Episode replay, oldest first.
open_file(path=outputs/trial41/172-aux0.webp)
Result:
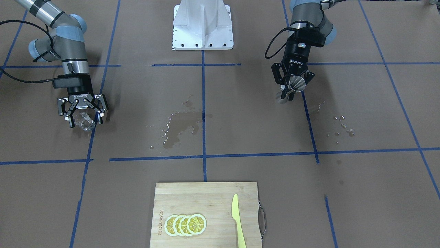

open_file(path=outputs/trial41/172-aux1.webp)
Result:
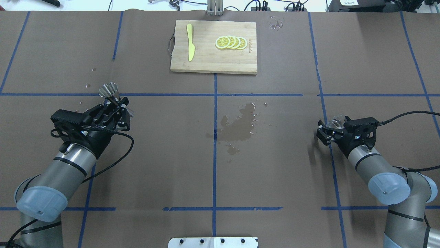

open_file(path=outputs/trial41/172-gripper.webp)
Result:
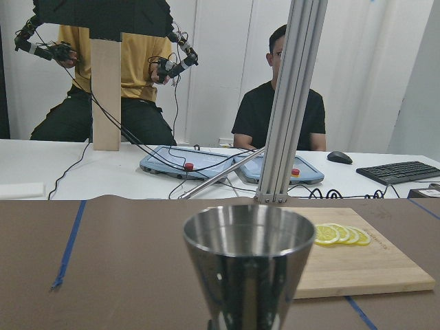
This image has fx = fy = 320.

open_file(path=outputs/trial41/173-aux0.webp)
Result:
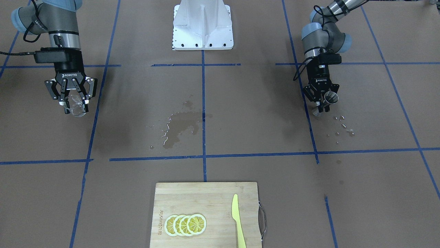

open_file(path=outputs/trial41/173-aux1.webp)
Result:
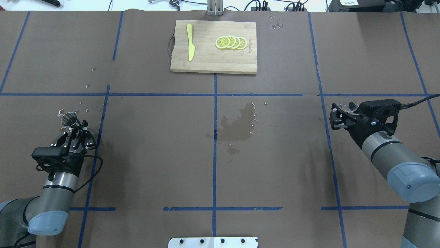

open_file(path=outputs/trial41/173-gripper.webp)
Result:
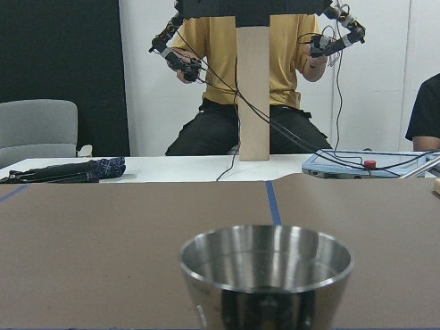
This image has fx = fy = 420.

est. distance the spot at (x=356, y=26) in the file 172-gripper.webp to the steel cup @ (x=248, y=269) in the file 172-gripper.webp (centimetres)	276
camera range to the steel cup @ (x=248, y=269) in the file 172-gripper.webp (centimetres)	18
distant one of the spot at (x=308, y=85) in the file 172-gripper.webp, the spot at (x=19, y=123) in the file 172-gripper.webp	spot at (x=19, y=123) in the file 172-gripper.webp
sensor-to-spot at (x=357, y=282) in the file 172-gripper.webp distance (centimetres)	47
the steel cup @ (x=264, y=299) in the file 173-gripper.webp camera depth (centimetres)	17
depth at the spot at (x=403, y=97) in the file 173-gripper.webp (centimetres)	249
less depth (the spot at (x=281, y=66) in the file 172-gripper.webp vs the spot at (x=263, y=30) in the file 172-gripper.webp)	spot at (x=281, y=66) in the file 172-gripper.webp
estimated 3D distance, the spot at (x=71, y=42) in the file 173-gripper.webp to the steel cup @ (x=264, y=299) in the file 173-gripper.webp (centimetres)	241
